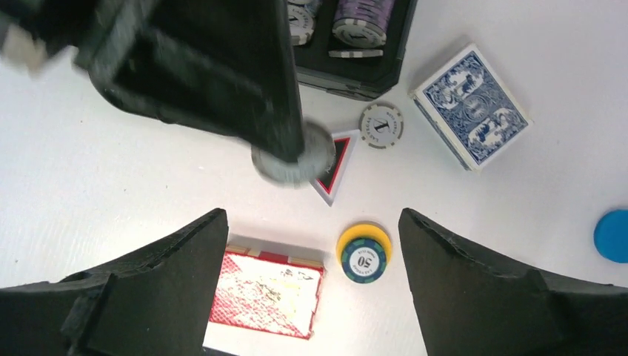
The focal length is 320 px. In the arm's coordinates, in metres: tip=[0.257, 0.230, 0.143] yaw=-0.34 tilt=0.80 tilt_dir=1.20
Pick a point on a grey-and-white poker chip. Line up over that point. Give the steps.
Grey-and-white poker chip: at (382, 118)
Going straight down, the gripper lands at: (310, 184)
Error right in the image ~ 0.064 m
Error up in the image ~ 0.058 m
Image right, in the arm's axes = (cos(yaw), sin(yaw)) = (cos(-0.34), sin(-0.34)) = (0.943, -0.333)
Image up, in the arm's axes = (-sin(yaw), cos(yaw)) = (0.333, 0.943)
Move = error right * image right + error up * image up = 0.064 * (0.943, -0.333) + 0.058 * (0.333, 0.943) = (0.080, 0.033) m
New position = tip + move = (0.257, 0.230) + (0.080, 0.033) = (0.337, 0.263) m
Length of the move = sqrt(0.080**2 + 0.033**2) = 0.087 m
Lined up to begin with (within 0.02 m)? 0.087 >= 0.02, so no
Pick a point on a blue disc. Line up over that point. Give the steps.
Blue disc: at (611, 229)
Going straight down, the gripper lands at: (310, 184)
Error right in the image ~ 0.282 m
Error up in the image ~ -0.045 m
Image right, in the arm's axes = (cos(yaw), sin(yaw)) = (cos(-0.34), sin(-0.34)) = (0.943, -0.333)
Image up, in the arm's axes = (-sin(yaw), cos(yaw)) = (0.333, 0.943)
Move = error right * image right + error up * image up = 0.282 * (0.943, -0.333) + (-0.045) * (0.333, 0.943) = (0.251, -0.136) m
New position = tip + move = (0.257, 0.230) + (0.251, -0.136) = (0.508, 0.094) m
Length of the move = sqrt(0.251**2 + (-0.136)**2) = 0.285 m
Lined up to begin with (within 0.02 m)? 0.285 >= 0.02, so no
